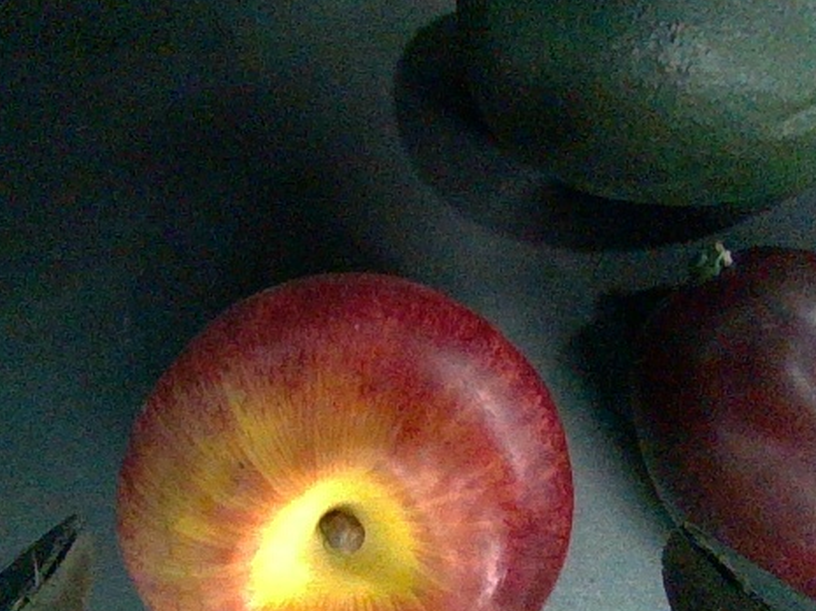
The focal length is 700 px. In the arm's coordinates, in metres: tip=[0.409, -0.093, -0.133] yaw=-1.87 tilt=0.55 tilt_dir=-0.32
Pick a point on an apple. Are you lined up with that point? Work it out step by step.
Apple: pixel (346, 495)
Where the gripper would land: (372, 541)
Gap right in the picture ≈ -0.004 m
Gap up in the picture ≈ 0.006 m
Picture right, in the arm's axes = (cos(yaw), sin(yaw)) = (cos(-1.87), sin(-1.87)) = (-0.295, -0.956)
Picture up, in the arm's axes = (-sin(yaw), cos(yaw)) = (0.956, -0.295)
Move = gap right × picture right + gap up × picture up = -0.004 × (-0.295, -0.956) + 0.006 × (0.956, -0.295) = (0.007, 0.002) m
Target = tip + move = (0.409, -0.093) + (0.007, 0.002) = (0.416, -0.091) m
Distance to move = √(0.007² + 0.002²) = 0.007 m
Lined up (within 0.02 m)? 0.007 < 0.02, so yes
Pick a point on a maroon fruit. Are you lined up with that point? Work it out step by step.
Maroon fruit: pixel (776, 436)
Where the gripper would land: (372, 541)
Gap right in the picture ≈ 0.074 m
Gap up in the picture ≈ 0.015 m
Picture right, in the arm's axes = (cos(yaw), sin(yaw)) = (cos(-1.87), sin(-1.87)) = (-0.295, -0.956)
Picture up, in the arm's axes = (-sin(yaw), cos(yaw)) = (0.956, -0.295)
Move = gap right × picture right + gap up × picture up = 0.074 × (-0.295, -0.956) + 0.015 × (0.956, -0.295) = (-0.007, -0.075) m
Target = tip + move = (0.409, -0.093) + (-0.007, -0.075) = (0.402, -0.168) m
Distance to move = √((-0.007)² + (-0.075)²) = 0.075 m
Lined up (within 0.02 m)? 0.075 ≥ 0.02, so no
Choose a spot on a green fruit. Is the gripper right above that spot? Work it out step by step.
Green fruit: pixel (671, 65)
Where the gripper would land: (372, 541)
Gap right in the picture ≈ 0.048 m
Gap up in the picture ≈ 0.075 m
Picture right, in the arm's axes = (cos(yaw), sin(yaw)) = (cos(-1.87), sin(-1.87)) = (-0.295, -0.956)
Picture up, in the arm's axes = (-sin(yaw), cos(yaw)) = (0.956, -0.295)
Move = gap right × picture right + gap up × picture up = 0.048 × (-0.295, -0.956) + 0.075 × (0.956, -0.295) = (0.058, -0.068) m
Target = tip + move = (0.409, -0.093) + (0.058, -0.068) = (0.467, -0.161) m
Distance to move = √(0.058² + (-0.068)²) = 0.089 m
Lined up (within 0.02 m)? 0.089 ≥ 0.02, so no
